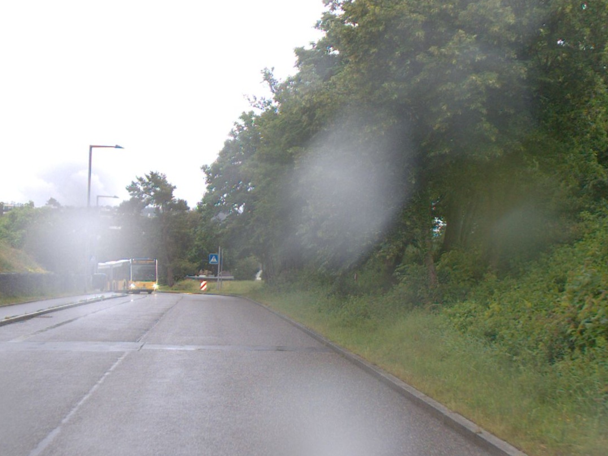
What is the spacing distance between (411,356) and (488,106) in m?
7.50

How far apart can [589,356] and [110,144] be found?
149ft

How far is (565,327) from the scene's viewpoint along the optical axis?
11639mm

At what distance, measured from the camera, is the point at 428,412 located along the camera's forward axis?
930 centimetres

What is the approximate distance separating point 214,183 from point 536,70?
4157 centimetres

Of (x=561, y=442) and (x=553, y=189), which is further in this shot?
(x=553, y=189)

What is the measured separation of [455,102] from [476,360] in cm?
807

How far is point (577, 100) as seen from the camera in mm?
22233

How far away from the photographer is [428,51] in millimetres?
20019

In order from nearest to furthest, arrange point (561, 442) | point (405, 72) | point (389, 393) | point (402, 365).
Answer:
point (561, 442)
point (389, 393)
point (402, 365)
point (405, 72)

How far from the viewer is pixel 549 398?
8.89 meters

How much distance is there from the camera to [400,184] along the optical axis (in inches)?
856

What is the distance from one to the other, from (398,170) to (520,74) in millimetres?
3249

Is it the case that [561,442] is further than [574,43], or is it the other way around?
[574,43]

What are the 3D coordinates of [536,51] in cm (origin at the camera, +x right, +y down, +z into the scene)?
(507, -369, 2051)

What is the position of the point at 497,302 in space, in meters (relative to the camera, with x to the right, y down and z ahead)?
(3.27, 1.21, 15.61)

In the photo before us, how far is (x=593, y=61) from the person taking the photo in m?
19.6

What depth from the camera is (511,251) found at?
2276cm

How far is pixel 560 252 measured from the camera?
18.1 meters

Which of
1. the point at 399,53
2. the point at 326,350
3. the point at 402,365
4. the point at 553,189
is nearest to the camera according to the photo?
the point at 402,365

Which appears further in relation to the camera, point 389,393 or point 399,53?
point 399,53

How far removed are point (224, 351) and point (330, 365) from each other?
2560mm

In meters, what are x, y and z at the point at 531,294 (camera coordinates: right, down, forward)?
(3.74, 1.04, 15.25)
